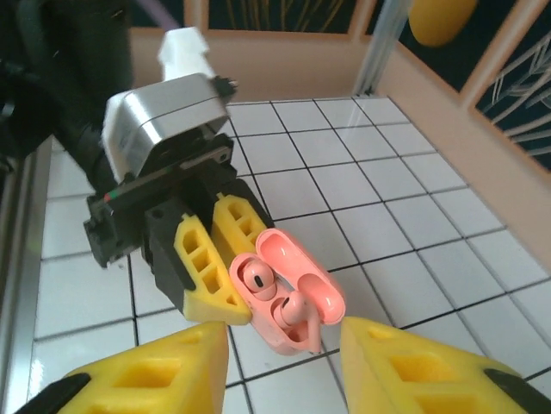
How far does the pink earbud at (259, 278) lie from the point of view of this shot in millimeters?
171 millimeters.
How long is the pink earbud at (259, 278) physically in millimeters?
22 millimeters.
I need the width of the pink earbud at (259, 278). Use millimeters.
15 millimeters.
